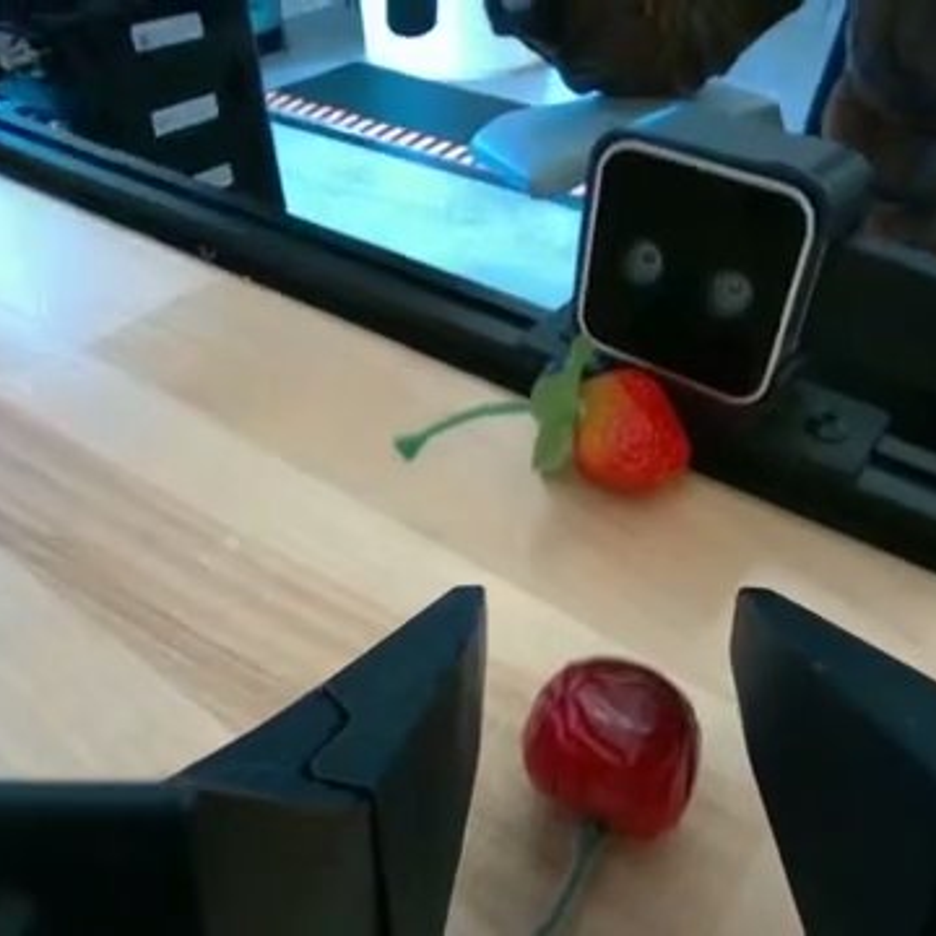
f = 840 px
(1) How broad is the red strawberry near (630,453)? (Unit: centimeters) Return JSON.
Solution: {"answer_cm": 2.0}
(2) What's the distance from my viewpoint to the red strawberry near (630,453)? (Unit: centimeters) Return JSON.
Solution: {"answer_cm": 15.4}
